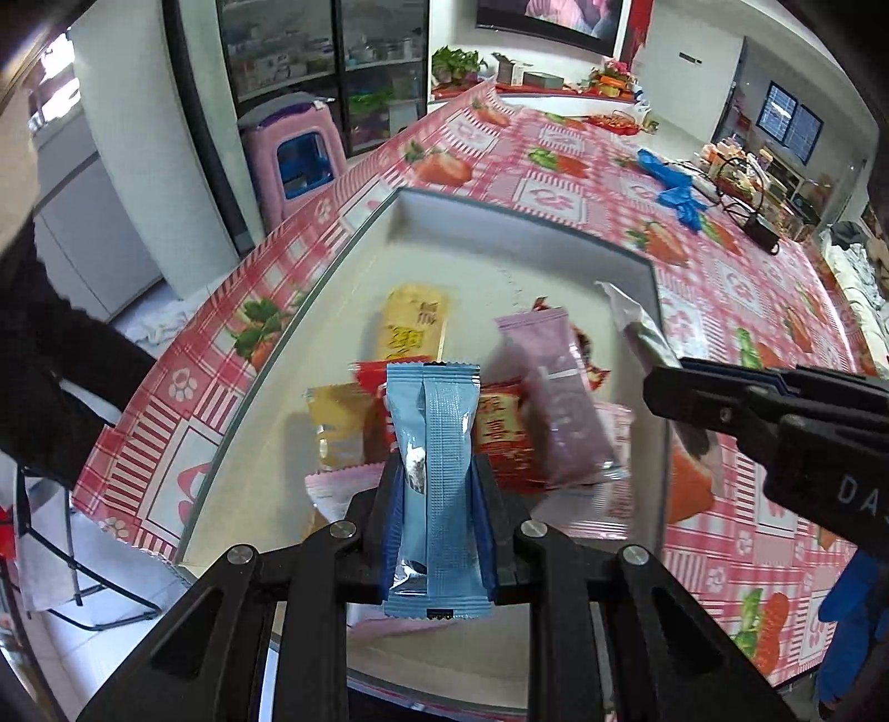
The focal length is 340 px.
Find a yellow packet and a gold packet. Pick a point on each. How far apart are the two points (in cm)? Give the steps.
Yellow packet: pixel (414, 328), depth ≈ 18.5 cm
Gold packet: pixel (339, 428), depth ≈ 15.0 cm
Offset across the image ≈ 6.0 cm
Depth offset = 18.5 - 15.0 = 3.5 cm
Straight-line distance = √(offset across the image² + depth offset²) = √(6.0² + 3.5²) = 6.9 cm
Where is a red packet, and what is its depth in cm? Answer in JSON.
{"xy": [500, 439], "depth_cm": 14.1}
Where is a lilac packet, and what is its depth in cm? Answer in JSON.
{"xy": [562, 400], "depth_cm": 14.3}
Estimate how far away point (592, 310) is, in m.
0.218
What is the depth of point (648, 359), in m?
0.116
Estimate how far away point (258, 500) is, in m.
0.149
